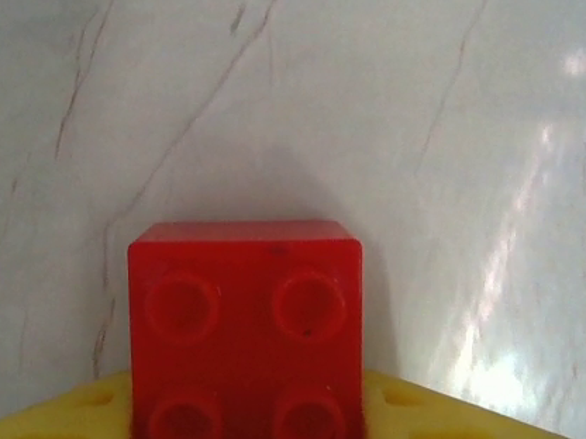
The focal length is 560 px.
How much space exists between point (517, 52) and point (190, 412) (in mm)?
77

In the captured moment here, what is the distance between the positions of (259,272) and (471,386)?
5.2cm

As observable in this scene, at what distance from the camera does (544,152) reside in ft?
0.32

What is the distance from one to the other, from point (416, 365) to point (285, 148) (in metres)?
0.04

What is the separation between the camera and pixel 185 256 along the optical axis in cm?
7.2

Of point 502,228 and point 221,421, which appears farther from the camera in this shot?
point 502,228

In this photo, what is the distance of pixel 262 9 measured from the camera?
0.296 ft

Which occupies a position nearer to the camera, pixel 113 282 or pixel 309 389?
pixel 309 389

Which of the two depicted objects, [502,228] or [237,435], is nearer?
[237,435]

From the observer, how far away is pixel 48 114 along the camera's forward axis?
0.295 ft

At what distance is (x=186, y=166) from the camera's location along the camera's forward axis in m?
0.09

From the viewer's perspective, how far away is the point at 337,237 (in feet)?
0.25

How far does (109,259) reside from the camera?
0.309ft

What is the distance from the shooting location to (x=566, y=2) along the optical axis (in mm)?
94

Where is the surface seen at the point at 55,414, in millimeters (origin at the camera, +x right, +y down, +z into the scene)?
(-32, 26, 73)

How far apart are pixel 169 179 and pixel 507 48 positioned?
0.200 feet

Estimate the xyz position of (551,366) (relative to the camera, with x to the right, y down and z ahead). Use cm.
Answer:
(4.5, 2.6, 10.3)

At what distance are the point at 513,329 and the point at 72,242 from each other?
7.9cm

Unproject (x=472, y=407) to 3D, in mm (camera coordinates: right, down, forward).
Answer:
(24, 25, 78)

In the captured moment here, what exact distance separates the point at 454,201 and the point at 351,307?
1.32 inches

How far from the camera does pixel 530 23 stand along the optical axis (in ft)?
0.31
